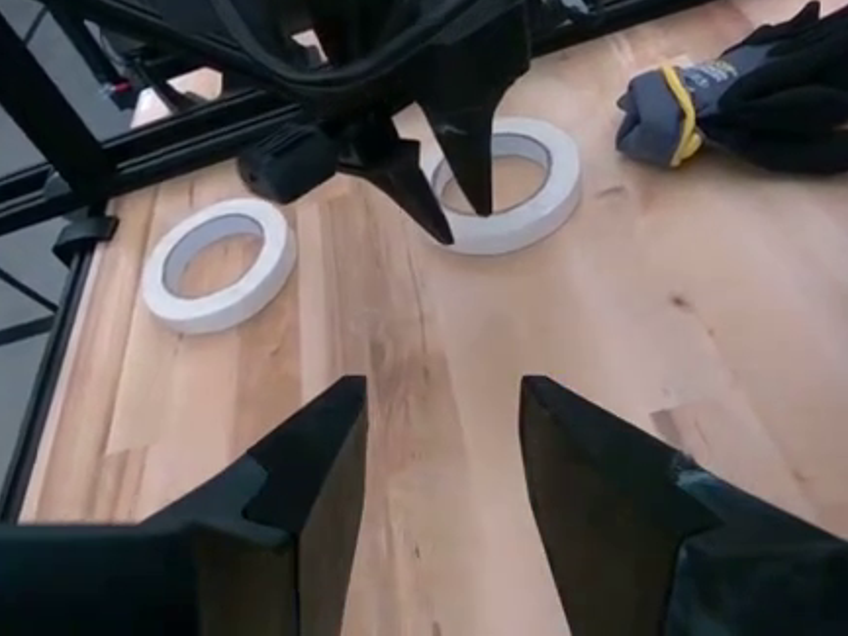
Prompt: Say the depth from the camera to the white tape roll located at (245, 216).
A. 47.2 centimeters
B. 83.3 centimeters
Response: A. 47.2 centimeters

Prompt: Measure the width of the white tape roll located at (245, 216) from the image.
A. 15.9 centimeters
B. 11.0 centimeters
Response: B. 11.0 centimeters

